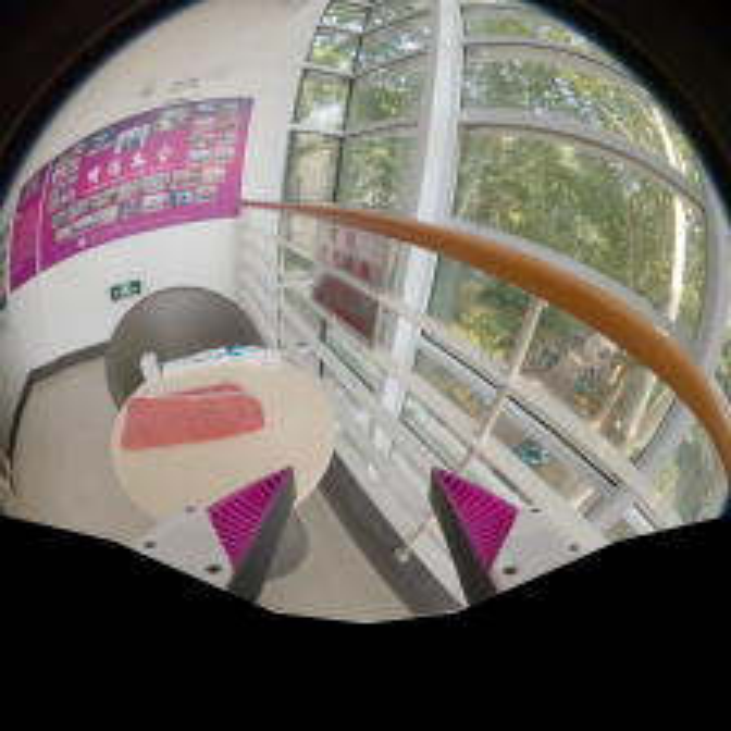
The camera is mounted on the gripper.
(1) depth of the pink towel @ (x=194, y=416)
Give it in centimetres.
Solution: Roughly 57.3cm from the viewpoint.
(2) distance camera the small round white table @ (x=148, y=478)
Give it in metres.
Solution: 0.420m or so.
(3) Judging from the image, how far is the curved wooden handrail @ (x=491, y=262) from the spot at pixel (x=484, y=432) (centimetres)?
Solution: 32.0cm
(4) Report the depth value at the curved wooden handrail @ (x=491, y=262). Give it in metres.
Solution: The depth is 0.385m.
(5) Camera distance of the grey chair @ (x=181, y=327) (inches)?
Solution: Close to 47.8in.
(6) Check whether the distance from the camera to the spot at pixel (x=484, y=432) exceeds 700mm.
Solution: No
